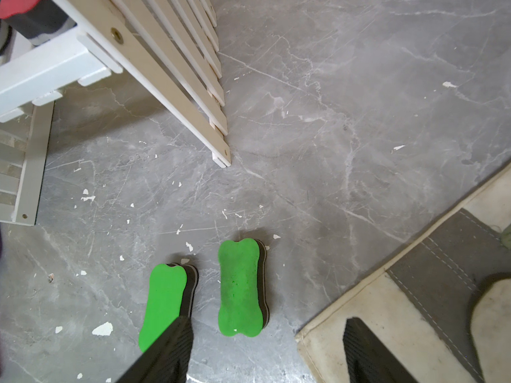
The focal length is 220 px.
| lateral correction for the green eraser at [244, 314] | left |
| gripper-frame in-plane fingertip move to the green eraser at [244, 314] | 1.6 cm to the left, 6.8 cm down |
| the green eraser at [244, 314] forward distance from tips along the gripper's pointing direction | 6.1 cm |
